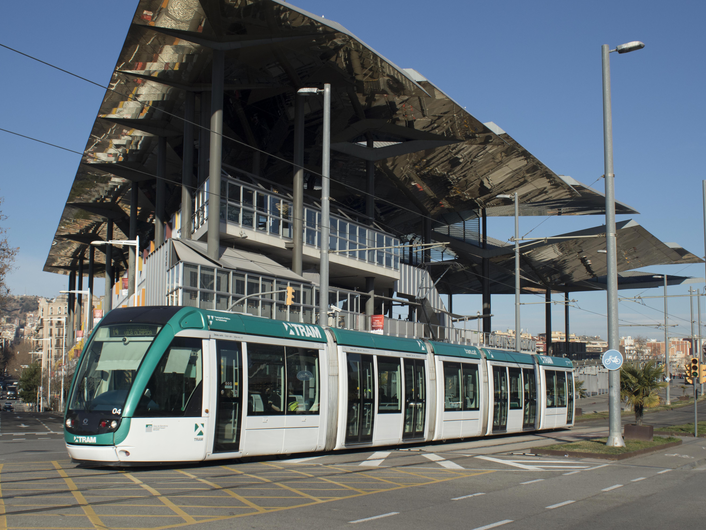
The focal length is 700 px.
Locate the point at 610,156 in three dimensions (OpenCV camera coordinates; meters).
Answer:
(7.01, -2.95, 19.14)

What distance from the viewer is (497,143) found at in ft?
144

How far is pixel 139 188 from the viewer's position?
54196 millimetres

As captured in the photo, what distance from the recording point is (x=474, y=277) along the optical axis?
78.6m

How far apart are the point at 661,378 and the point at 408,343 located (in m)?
10.1

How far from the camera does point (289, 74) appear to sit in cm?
3500

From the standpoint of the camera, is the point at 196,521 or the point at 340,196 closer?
the point at 196,521

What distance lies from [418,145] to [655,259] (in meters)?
36.3

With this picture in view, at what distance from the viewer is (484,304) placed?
217ft

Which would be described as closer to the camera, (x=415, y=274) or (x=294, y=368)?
(x=294, y=368)

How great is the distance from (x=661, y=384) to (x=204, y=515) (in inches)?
711

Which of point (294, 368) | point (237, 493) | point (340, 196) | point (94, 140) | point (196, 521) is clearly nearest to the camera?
point (196, 521)

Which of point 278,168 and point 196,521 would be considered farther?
point 278,168

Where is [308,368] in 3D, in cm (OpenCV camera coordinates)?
(-97, 224, 1523)

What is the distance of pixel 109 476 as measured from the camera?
11.5 meters

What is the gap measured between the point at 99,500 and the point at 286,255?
30.4m

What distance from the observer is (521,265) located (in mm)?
74178

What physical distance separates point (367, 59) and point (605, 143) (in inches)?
666

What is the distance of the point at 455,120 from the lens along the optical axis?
1587 inches

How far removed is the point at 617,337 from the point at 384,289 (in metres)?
32.5

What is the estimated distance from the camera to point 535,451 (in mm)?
17560

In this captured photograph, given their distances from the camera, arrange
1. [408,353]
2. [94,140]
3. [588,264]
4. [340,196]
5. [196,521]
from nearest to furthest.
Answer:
[196,521]
[408,353]
[94,140]
[340,196]
[588,264]

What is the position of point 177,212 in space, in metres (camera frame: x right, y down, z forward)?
(-10.35, -3.08, 41.41)
